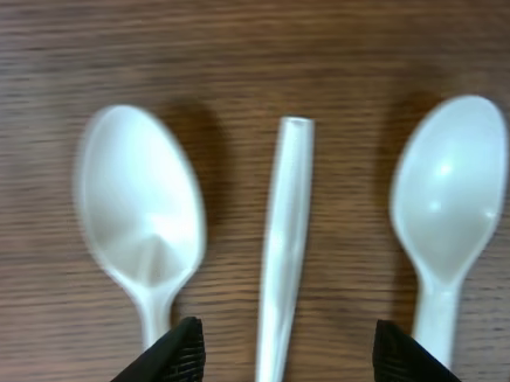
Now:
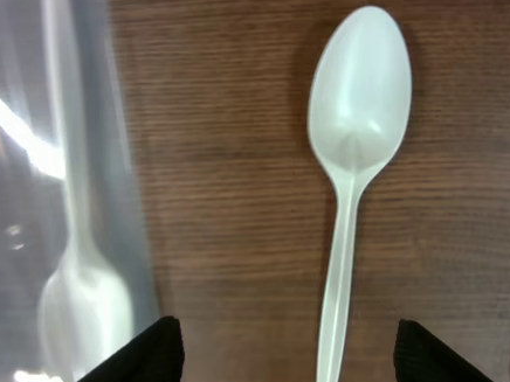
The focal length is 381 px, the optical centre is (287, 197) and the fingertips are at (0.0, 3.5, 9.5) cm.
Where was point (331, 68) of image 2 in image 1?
[97, 172]
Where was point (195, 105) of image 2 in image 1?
out of view
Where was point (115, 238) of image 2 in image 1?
out of view
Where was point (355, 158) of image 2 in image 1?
[148, 269]
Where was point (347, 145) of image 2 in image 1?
[137, 256]
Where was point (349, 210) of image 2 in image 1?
[153, 322]
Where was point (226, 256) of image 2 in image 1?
[38, 364]
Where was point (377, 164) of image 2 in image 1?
[176, 274]
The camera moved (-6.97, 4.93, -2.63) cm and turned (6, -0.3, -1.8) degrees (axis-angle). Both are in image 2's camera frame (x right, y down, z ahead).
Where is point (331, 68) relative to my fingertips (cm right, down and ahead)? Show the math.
Match in image 1: (97, 172)
Lens distortion: small
With the camera's turn undone = (97, 172) rotated by (-6, 0.3, 1.8) degrees = (100, 206)
Disparity in x = 100 − 331 = -231 px
Pixels from centre = 100 − 287 = -187 px
Depth = (focal length × move right − pixels from centre × move ahead) ÷ disparity = (381 × (-6.97) − (-187) × (-2.63)) ÷ (-231) = (-2655.57 − 491.81) ÷ (-231) = -3147.38 ÷ (-231) = 13.6 cm
Right of the camera = (x − centre x) × depth ÷ focal length = (331 − 287) × 13.6 ÷ 381 = 1.6 cm
Down from the camera = (y − centre y) × depth ÷ focal length = (68 − 197) × 13.6 ÷ 381 = -4.6 cm
From the fingertips = (right, down, depth) − fingertips = (1.6, -4.6, 13.6) − (0.0, 3.5, 9.5) = (1.6, -8.1, 4.1) cm
Between the fingers? no
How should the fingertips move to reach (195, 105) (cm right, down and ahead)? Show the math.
Match in image 1: out of view, so can't triangulate
Estimated depth ≈ 15.1 cm
Right of the camera = (x − centre x) × depth ÷ focal length = (195 − 287) × 15.1 ÷ 381 = -3.6 cm
Down from the camera = (y − centre y) × depth ÷ focal length = (105 − 197) × 15.1 ÷ 381 = -3.6 cm
From the fingertips = (right, down, depth) − fingertips = (-3.6, -3.6, 15.1) − (0.0, 3.5, 9.5) = (-3.6, -7.1, 5.6) cm
Between the fingers? no
